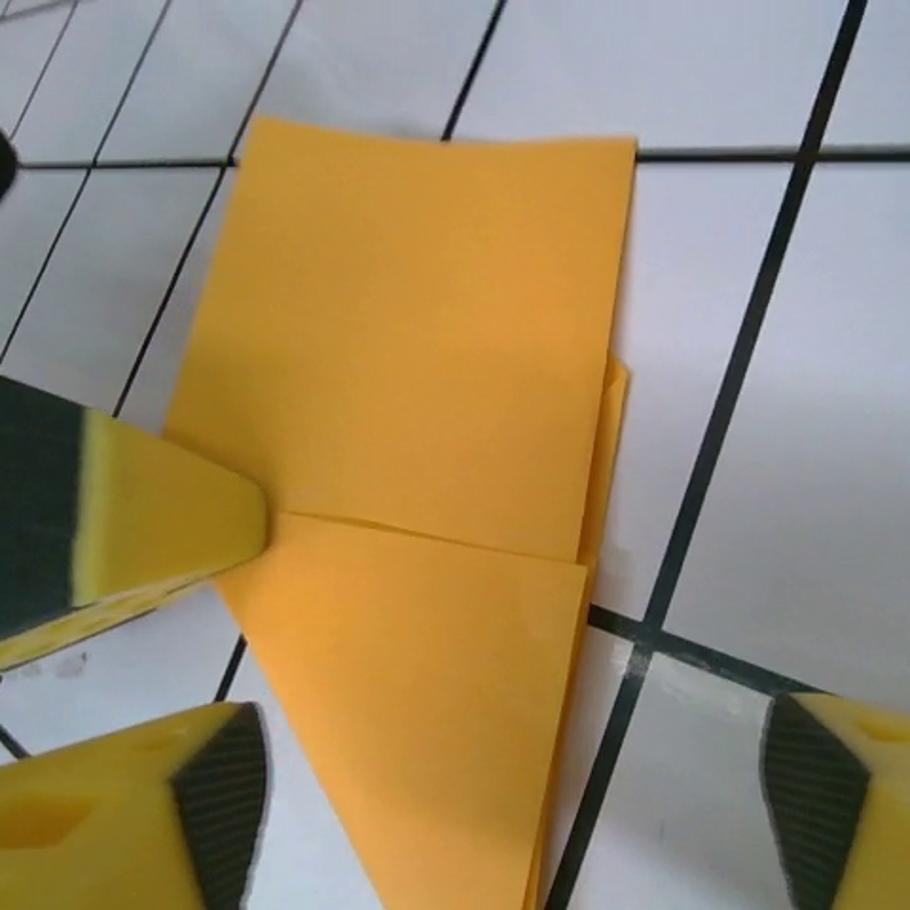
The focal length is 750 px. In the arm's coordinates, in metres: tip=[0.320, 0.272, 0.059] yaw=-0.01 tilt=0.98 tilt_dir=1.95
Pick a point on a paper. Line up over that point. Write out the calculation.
Paper: at (400, 336)
Spot straight below the gripper: (650, 752)
Gap right in the picture ≈ -0.044 m
Gap up in the picture ≈ 0.091 m
Picture right, in the arm's axes = (cos(yaw), sin(yaw)) = (cos(-0.01), sin(-0.01)) = (1.000, -0.010)
Picture up, in the arm's axes = (-sin(yaw), cos(yaw)) = (0.010, 1.000)
Move = gap right × picture right + gap up × picture up = -0.044 × (1.000, -0.010) + 0.091 × (0.010, 1.000) = (-0.043, 0.091) m
New position = tip + move = (0.320, 0.272) + (-0.043, 0.091) = (0.277, 0.363) m
Distance to move = √((-0.043)² + 0.091²) = 0.101 m
Lined up to begin with (within 0.02 m)? 0.101 ≥ 0.02, so no
